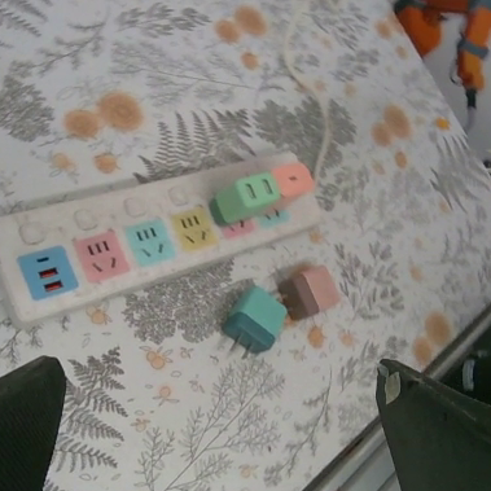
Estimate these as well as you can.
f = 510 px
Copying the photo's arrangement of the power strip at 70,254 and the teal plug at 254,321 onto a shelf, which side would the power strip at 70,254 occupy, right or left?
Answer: left
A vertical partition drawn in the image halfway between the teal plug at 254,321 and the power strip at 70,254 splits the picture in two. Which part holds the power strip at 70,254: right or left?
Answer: left
